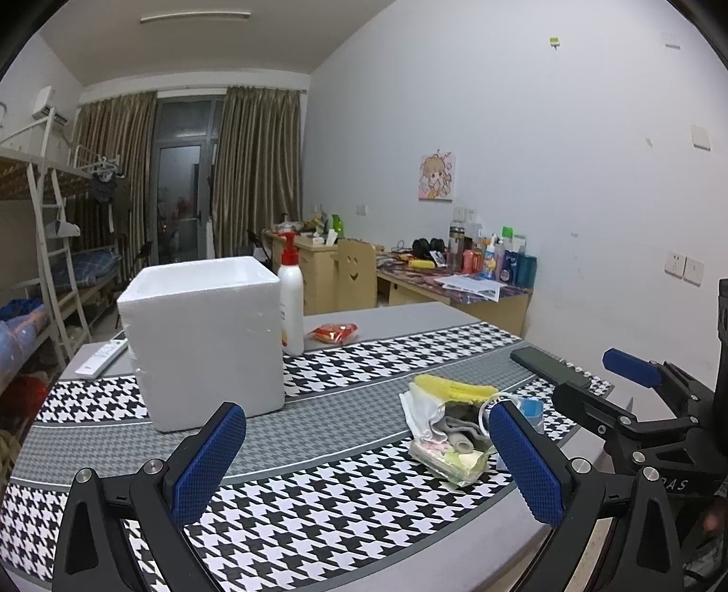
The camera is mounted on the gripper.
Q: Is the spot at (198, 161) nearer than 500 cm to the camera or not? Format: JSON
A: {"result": true}
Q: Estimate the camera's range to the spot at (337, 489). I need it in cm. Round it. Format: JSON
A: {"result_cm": 22}
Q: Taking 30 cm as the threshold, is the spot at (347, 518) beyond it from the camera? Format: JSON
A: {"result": false}
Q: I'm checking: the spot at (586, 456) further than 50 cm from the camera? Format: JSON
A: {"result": false}
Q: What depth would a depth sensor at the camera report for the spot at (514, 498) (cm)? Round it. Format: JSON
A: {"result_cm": 20}
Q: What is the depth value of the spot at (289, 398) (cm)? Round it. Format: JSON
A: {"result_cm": 36}
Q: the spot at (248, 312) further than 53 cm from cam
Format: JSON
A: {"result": false}
